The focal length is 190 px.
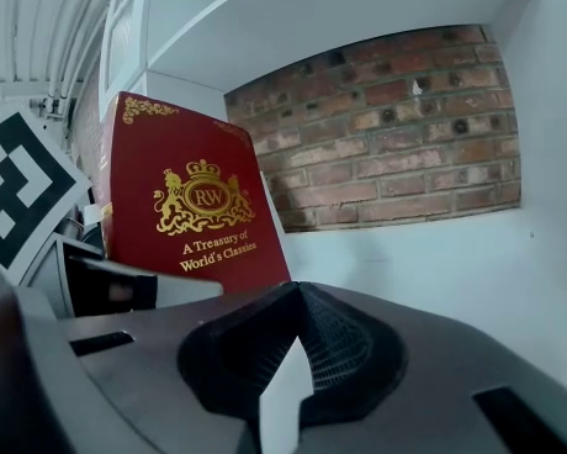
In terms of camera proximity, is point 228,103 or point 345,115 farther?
point 228,103

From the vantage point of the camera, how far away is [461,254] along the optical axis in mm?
306

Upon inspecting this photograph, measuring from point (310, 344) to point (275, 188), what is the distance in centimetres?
49.5

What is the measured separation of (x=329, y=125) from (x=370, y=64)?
0.19m

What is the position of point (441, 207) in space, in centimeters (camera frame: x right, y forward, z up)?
(39.4, 37.4, 3.4)

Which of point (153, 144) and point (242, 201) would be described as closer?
point (153, 144)

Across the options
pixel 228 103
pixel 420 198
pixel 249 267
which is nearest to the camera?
pixel 249 267

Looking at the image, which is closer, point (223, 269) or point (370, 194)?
point (223, 269)

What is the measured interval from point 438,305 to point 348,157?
40.1cm

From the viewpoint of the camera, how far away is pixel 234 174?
0.21 metres

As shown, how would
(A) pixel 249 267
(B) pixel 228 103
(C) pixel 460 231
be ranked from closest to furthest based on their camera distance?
(A) pixel 249 267 → (C) pixel 460 231 → (B) pixel 228 103

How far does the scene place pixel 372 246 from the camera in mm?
420

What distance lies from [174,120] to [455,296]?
21.41 inches

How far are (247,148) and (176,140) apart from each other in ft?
0.32

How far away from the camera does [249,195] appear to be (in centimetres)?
21.9

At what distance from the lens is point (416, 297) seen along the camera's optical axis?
34.0cm

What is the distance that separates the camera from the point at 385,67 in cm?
30.4

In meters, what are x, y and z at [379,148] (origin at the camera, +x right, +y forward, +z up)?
(0.233, 0.392, 0.186)

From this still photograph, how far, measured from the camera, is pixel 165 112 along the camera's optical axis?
0.467 feet

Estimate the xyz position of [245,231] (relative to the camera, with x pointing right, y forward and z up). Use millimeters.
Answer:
(-41, 205, -5)

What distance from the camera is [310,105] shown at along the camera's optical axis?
0.42 meters

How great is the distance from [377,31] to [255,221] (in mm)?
440

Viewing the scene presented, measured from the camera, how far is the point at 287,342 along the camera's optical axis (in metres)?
0.11
